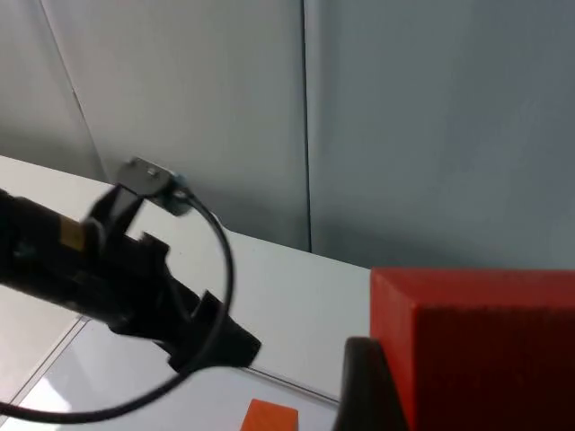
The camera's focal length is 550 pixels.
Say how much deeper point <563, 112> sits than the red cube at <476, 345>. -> ~0.470 m
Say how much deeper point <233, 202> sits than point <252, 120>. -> ~0.139 m
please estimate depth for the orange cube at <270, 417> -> ~0.541 m
